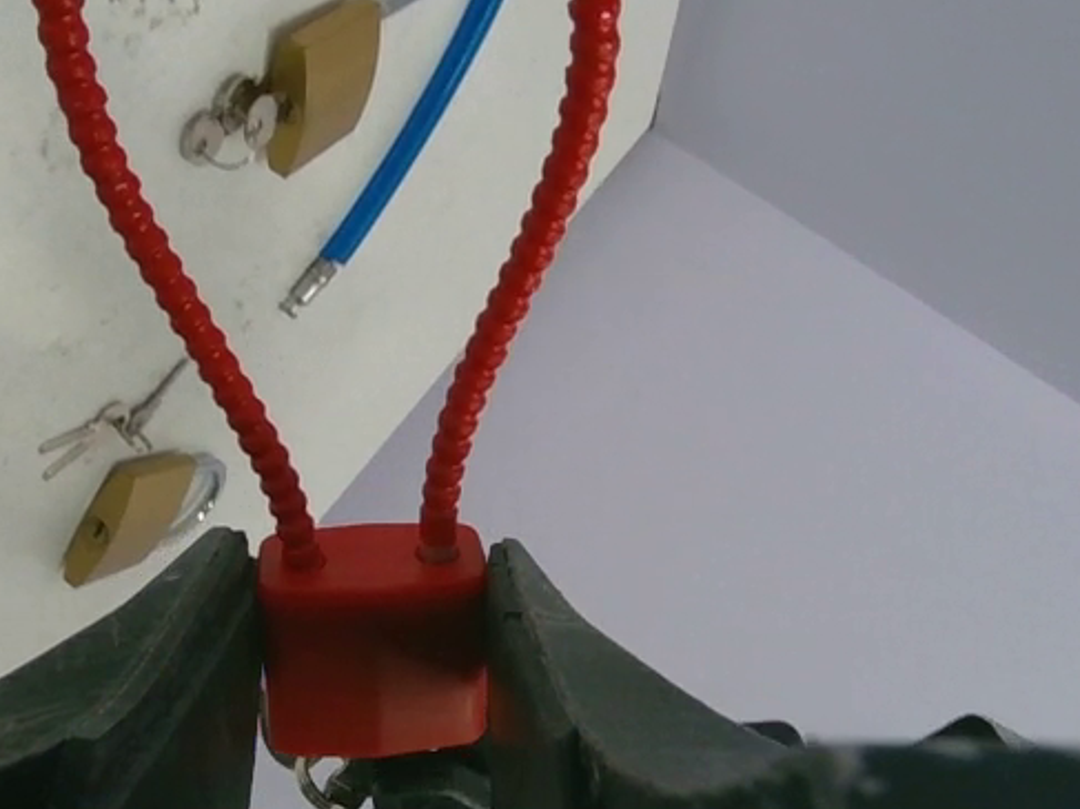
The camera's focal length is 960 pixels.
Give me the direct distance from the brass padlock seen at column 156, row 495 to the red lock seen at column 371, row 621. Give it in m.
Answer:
0.339 m
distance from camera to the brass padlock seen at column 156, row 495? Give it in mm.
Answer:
450 mm
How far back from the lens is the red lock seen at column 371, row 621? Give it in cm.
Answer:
13.0 cm
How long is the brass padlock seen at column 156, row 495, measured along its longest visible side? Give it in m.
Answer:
0.089 m
